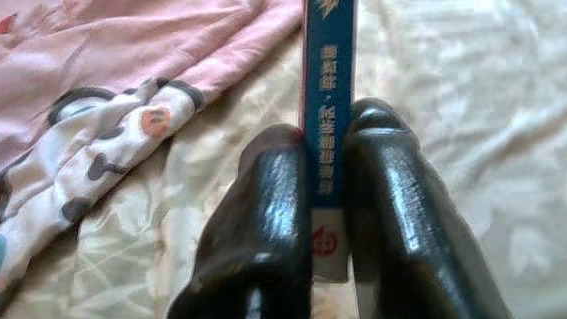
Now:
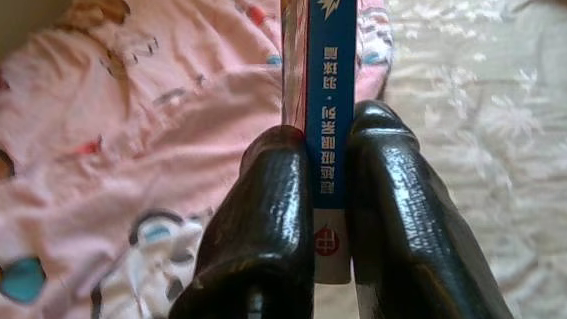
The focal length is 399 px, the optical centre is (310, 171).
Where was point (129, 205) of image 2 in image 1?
[44, 81]
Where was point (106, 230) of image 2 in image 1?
[15, 111]
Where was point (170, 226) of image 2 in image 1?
[99, 103]
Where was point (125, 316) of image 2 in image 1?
[36, 203]
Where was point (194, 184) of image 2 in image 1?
[130, 55]
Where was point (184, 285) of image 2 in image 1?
[109, 160]
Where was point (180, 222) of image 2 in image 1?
[112, 98]
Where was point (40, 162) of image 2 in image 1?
out of view
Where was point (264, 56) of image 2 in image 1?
out of view
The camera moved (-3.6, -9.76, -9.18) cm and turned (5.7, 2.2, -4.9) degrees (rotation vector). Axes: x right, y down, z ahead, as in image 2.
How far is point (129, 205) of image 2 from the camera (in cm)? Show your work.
In image 1: (44, 81)
Lens distortion: small
With the camera's turn undone = (44, 81) rotated by (-5.7, -2.2, 4.9) degrees = (34, 97)
Disparity in y = 97 - 205 = -108 px
Pixels from centre = 97 - 171 = -74 px
Depth = (focal length * move down - pixels from centre * move ahead) / disparity = (399 * (-9.76) - (-74) * (-9.18)) / (-108) = (-3894.24 - 679.32) / (-108) = -4573.56 / (-108) = 42.3 cm
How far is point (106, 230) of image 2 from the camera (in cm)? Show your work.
In image 1: (15, 111)
Lens distortion: small
With the camera's turn undone = (15, 111) rotated by (-5.7, -2.2, 4.9) degrees = (-1, 124)
Disparity in x = -1 - 106 = -107 px
Pixels from centre = -1 - 310 = -311 px
Depth = (focal length * move right - pixels from centre * move ahead) / disparity = (399 * (-3.6) - (-311) * (-9.18)) / (-107) = (-1436.4 - 2854.98) / (-107) = -4291.38 / (-107) = 40.1 cm
